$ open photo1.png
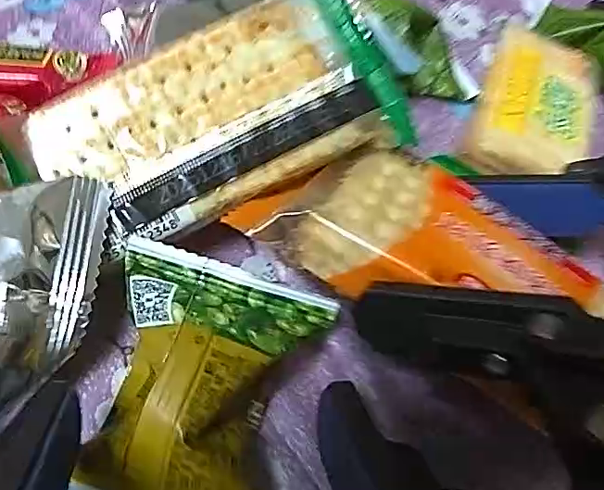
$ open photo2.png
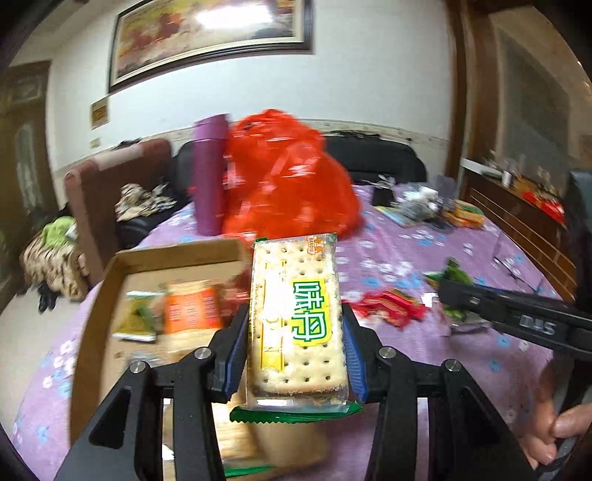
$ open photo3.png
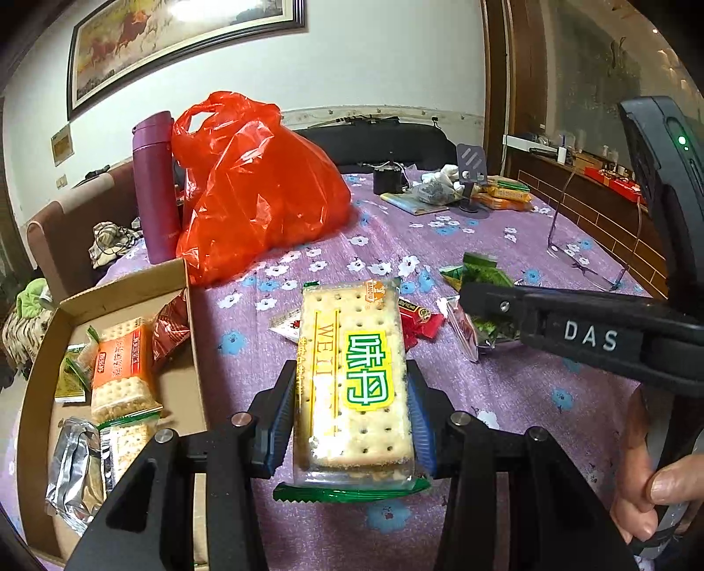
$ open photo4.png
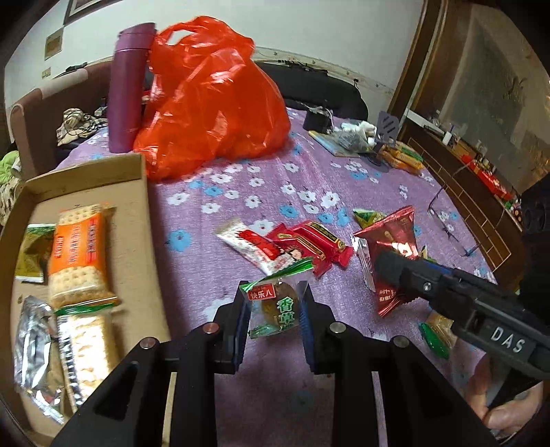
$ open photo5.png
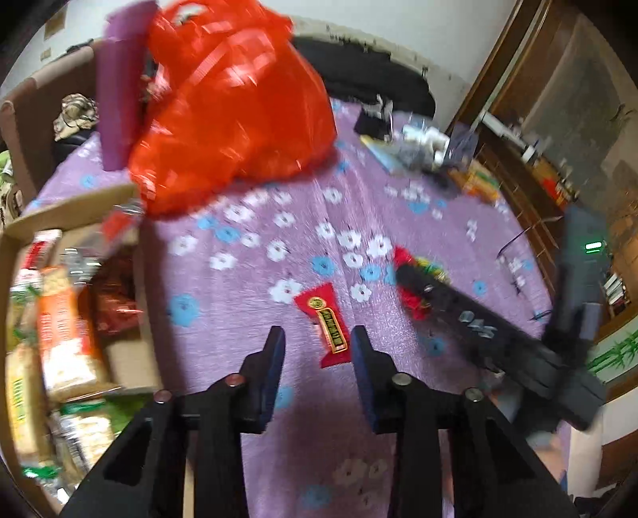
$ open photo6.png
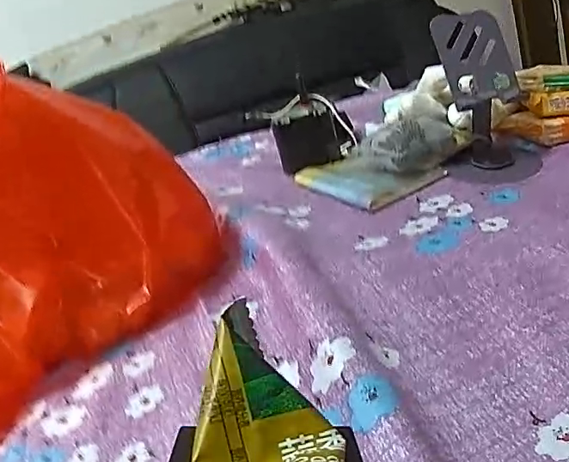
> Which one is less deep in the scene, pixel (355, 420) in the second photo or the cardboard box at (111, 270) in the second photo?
Going with pixel (355, 420) in the second photo.
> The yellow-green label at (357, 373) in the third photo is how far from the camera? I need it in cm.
Its depth is about 10.7 centimetres.
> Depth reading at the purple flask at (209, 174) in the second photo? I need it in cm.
Roughly 36.5 centimetres.
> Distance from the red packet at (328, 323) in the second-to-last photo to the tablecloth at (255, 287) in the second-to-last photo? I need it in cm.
roughly 6.7 centimetres
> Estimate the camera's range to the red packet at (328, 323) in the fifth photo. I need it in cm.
Its depth is about 19.5 centimetres.
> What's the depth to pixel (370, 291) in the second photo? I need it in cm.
Pixel (370, 291) in the second photo sits about 29.0 centimetres away.
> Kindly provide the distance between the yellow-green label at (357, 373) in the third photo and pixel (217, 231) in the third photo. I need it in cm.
Roughly 24.6 centimetres.
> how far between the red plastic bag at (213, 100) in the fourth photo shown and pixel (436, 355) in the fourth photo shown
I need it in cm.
It's about 39.7 centimetres.
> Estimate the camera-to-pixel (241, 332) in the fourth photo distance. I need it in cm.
I'd say 8.1 centimetres.
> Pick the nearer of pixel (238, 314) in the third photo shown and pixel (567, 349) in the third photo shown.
Pixel (567, 349) in the third photo shown sits closer.
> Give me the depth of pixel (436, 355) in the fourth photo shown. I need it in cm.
The camera is 14.8 centimetres from pixel (436, 355) in the fourth photo shown.
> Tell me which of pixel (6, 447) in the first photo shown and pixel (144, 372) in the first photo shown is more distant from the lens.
Pixel (144, 372) in the first photo shown is further away.
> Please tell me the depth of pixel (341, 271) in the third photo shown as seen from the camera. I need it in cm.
Close to 29.0 centimetres.
